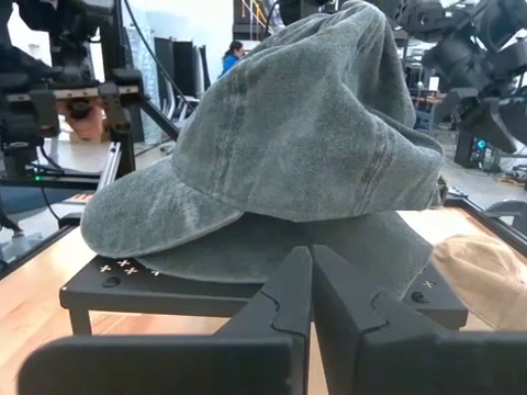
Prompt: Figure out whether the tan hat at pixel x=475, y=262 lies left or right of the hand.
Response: right

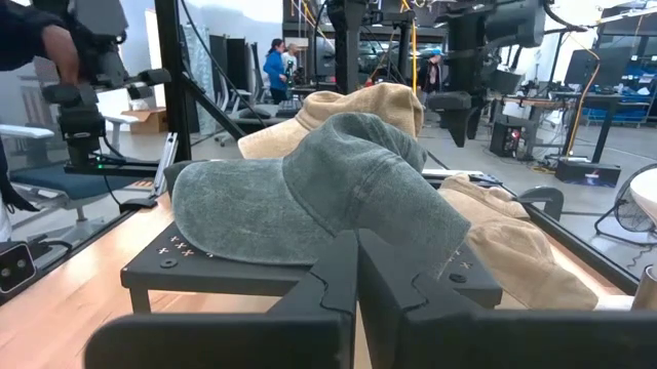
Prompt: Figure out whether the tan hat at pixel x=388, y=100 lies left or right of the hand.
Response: right

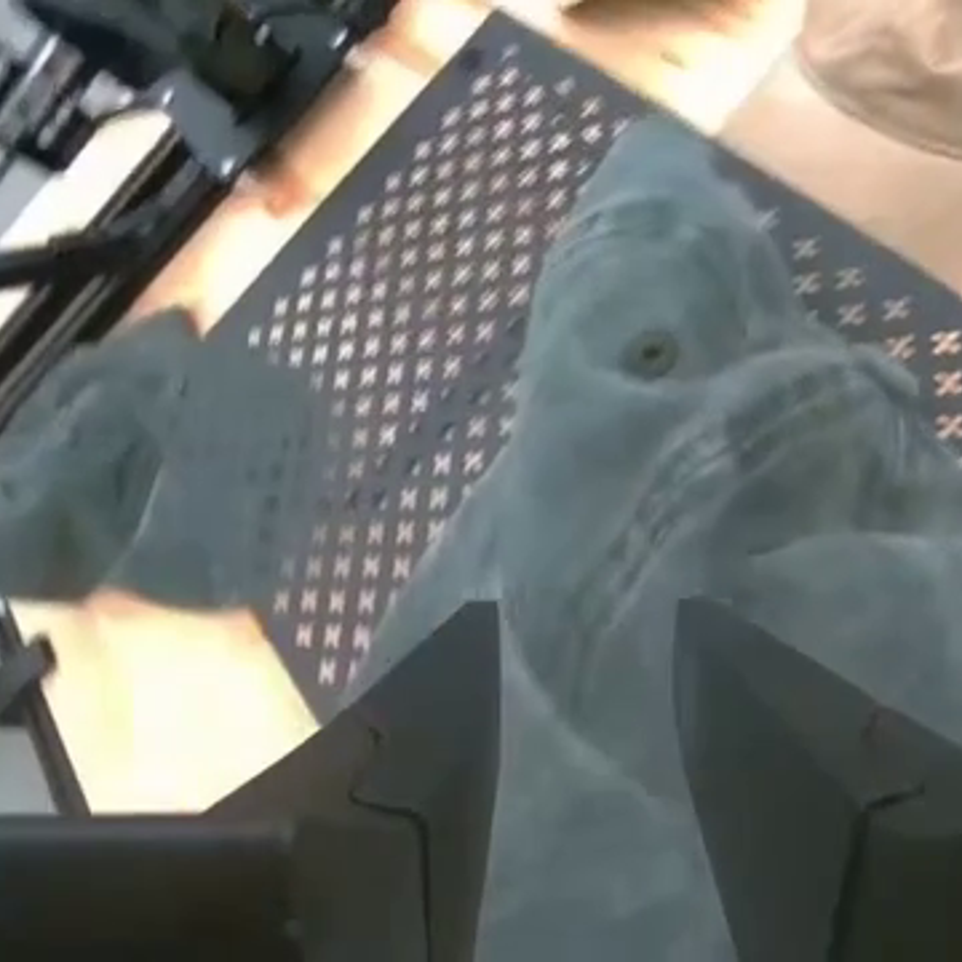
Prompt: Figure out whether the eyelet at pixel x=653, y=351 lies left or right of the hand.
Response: right

